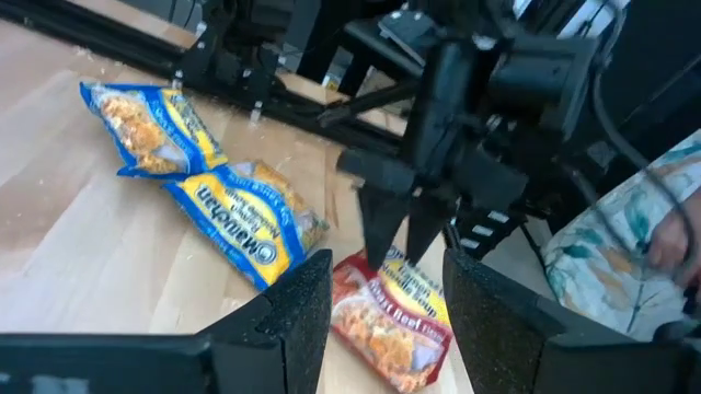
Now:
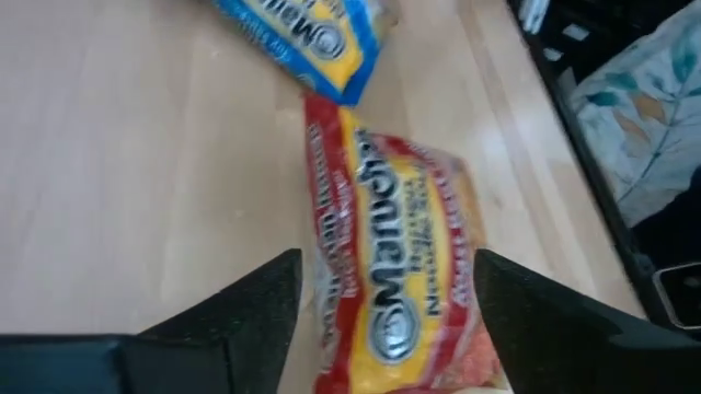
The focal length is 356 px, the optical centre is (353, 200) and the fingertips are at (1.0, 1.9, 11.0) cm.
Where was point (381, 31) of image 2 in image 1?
[309, 240]
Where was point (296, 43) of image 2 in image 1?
[244, 252]
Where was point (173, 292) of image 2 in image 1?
out of view
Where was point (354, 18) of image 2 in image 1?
[286, 236]
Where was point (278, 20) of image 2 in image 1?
[234, 238]
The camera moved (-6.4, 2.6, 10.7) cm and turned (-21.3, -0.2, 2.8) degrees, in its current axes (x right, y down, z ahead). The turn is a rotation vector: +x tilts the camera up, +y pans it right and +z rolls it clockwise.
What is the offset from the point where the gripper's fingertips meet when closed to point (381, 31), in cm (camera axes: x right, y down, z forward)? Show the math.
In image 1: (309, 240)
Lens distortion: small
With the camera's turn undone = (309, 240) rotated by (21.3, 0.2, -2.8) degrees = (308, 108)
Parallax in y = 108 - 31 = 77 px
Pixels from centre = 108 - 200 = -92 px
Depth = (focal length * move down - pixels from centre * move ahead) / parallax = (356 * 2.6 - (-92) * 10.7) / 77 = (925.6 - (-984.4)) / 77 = 1910 / 77 = 24.8 cm
Right of the camera = (x - centre x) * depth / focal length = (381 - 353) * 24.8 / 356 = 2.0 cm
Down from the camera = (y - centre y) * depth / focal length = (31 - 200) * 24.8 / 356 = -11.8 cm
From the fingertips = (right, down, depth) - fingertips = (2.0, -11.8, 24.8) - (1.0, 1.9, 11.0) = (1.0, -13.7, 13.8) cm
If I closed now, would that point be between the fingertips? no
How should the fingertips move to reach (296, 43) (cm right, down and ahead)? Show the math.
In image 1: (244, 252)
Lens distortion: small
With the camera's turn undone = (244, 252) rotated by (21.3, 0.2, -2.8) degrees = (243, 123)
Parallax in y = 123 - 43 = 80 px
Pixels from centre = 123 - 200 = -77 px
Depth = (focal length * move down - pixels from centre * move ahead) / parallax = (356 * 2.6 - (-77) * 10.7) / 80 = (925.6 - (-823.9)) / 80 = 1749.5 / 80 = 21.9 cm
Right of the camera: about -3.6 cm
Down from the camera: about -9.8 cm
From the fingertips = (right, down, depth) - fingertips = (-3.6, -9.8, 21.9) - (1.0, 1.9, 11.0) = (-4.6, -11.7, 10.9) cm
If I closed now, would that point be between the fingertips? no
